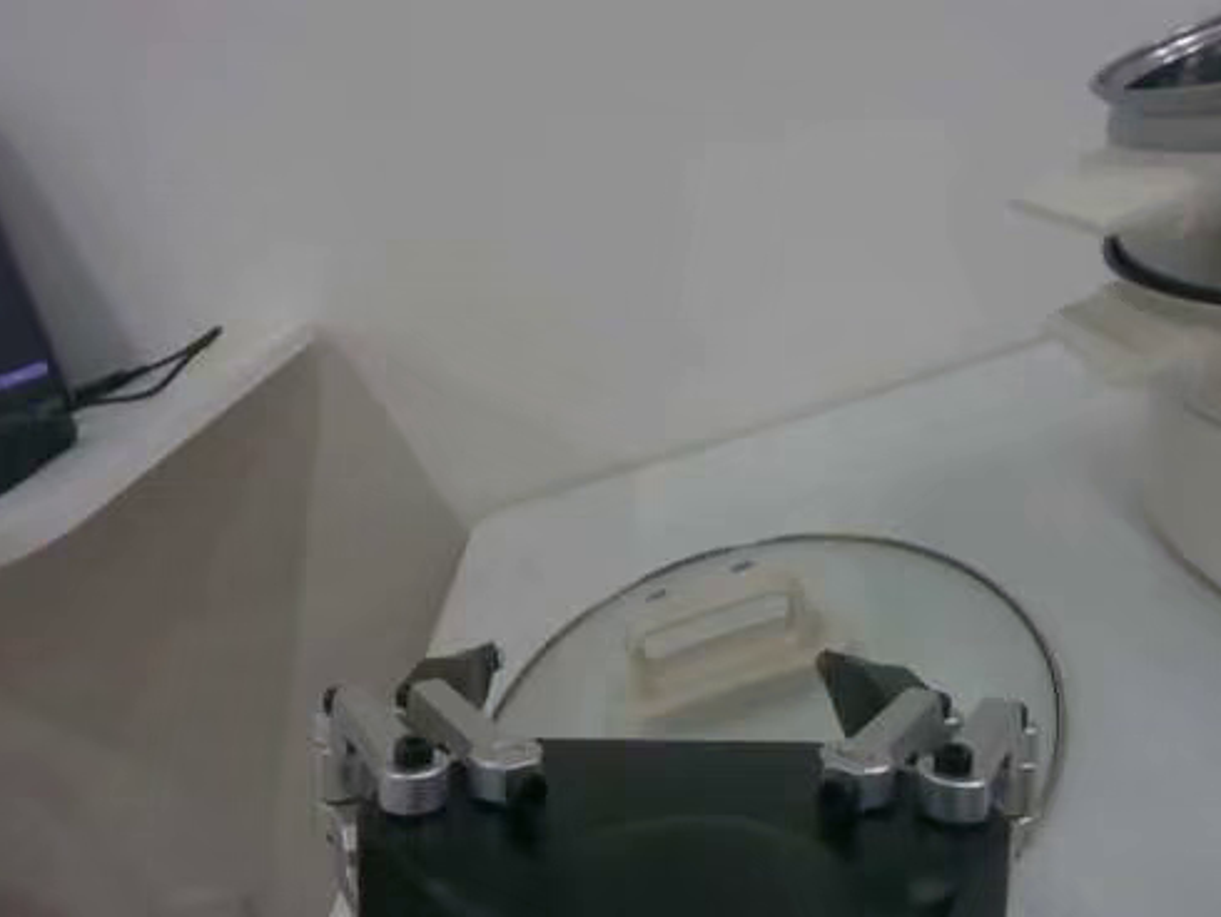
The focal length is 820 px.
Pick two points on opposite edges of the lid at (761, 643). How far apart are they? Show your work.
Real size ≈ 25.9 cm
Edge pixels: (574, 622), (1057, 677)
Size in the image = sqrt((1057 - 574)^2 + (677 - 622)^2) = 486 px
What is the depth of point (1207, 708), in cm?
31.3
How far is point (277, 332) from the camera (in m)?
0.61
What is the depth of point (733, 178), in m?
0.59
